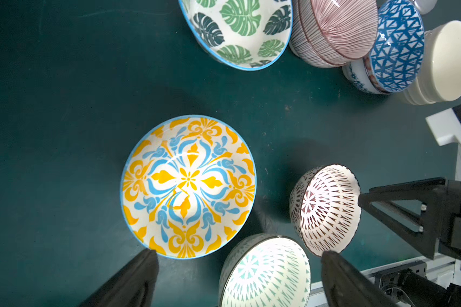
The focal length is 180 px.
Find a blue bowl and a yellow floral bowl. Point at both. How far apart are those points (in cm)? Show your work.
Blue bowl: at (396, 52), depth ~ 29.3 cm
Yellow floral bowl: at (189, 186), depth ~ 20.0 cm
Offset in the image plane ~ 36.2 cm
Depth offset = 29.3 - 20.0 = 9.3 cm
Total distance = sqrt(offset in the image plane**2 + depth offset**2) = sqrt(36.2**2 + 9.3**2) = 37.4 cm
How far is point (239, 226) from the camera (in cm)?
18.0
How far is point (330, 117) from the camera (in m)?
0.300
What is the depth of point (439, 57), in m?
0.281
